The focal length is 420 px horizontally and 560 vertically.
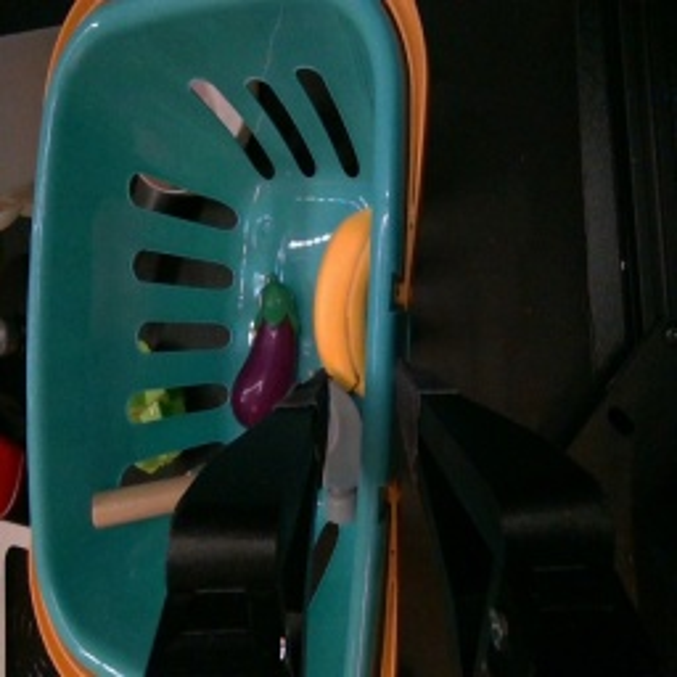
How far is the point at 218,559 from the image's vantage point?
70mm

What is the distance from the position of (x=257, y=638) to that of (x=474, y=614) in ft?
0.190

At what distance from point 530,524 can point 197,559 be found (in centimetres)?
5.7

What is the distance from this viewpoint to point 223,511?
0.072 m

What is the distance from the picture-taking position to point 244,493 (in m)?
0.076

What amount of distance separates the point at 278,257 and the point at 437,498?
0.198 m

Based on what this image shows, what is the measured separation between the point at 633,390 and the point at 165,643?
0.242 m

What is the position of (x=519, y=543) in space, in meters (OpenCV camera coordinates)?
(0.031, 0.027, 0.070)

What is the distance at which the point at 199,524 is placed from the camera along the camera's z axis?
0.071 meters

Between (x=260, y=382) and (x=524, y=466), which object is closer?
(x=524, y=466)

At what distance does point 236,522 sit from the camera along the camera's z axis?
0.071m

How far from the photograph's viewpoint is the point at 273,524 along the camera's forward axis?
71 mm

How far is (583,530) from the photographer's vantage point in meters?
0.071

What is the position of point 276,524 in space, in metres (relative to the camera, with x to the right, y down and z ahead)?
(-0.011, 0.024, 0.072)

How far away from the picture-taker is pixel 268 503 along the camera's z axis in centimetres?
7.4

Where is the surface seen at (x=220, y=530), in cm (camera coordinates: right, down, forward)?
(-2.0, 2.5, 7.0)

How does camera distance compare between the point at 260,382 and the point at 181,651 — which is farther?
the point at 260,382

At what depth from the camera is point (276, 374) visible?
0.272m
